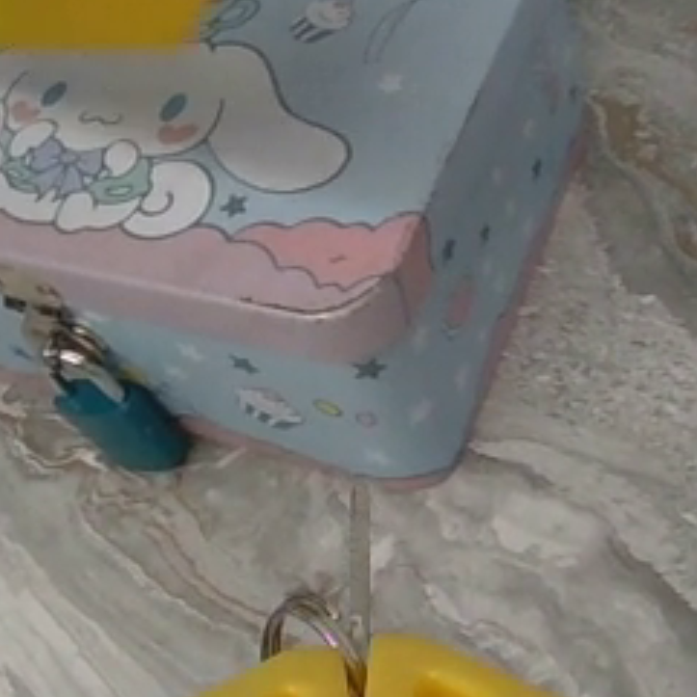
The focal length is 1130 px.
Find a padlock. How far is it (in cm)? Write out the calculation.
Pixel: (111, 406)
Opposite edges: (45, 341), (172, 468)
Apparent span = sqrt((172 - 45)^2 + (468 - 341)^2) = 180 px
Physical span: about 4.5 cm
Distance from the camera = focal length * physical span / apparent span = 1130 * 4.5 / 180 = 28.2 cm
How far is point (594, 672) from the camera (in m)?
0.226
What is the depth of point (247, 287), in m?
0.213
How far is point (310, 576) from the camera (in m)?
0.256
